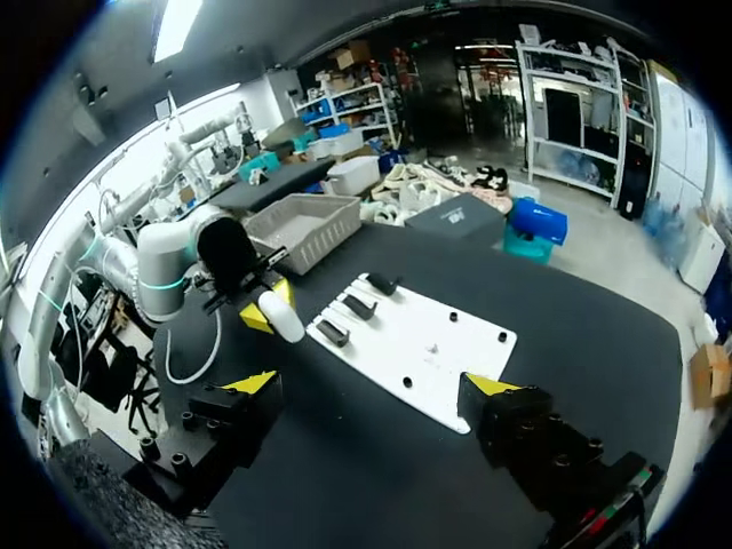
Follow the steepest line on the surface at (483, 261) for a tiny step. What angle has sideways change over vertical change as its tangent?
Around 90 degrees
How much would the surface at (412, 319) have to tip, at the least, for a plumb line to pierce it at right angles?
Around 1 degree
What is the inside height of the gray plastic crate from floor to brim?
Around 0.080 meters
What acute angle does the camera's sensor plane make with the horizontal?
Around 51 degrees
